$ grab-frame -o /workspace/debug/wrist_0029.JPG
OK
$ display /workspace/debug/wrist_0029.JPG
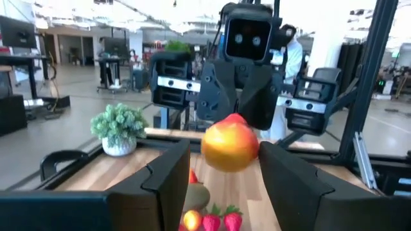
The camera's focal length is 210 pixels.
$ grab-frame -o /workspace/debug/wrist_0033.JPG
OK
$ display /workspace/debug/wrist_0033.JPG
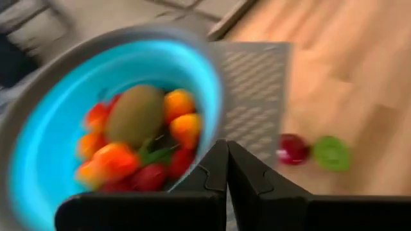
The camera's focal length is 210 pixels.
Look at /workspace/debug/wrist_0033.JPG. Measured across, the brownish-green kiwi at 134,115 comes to 50 millimeters.
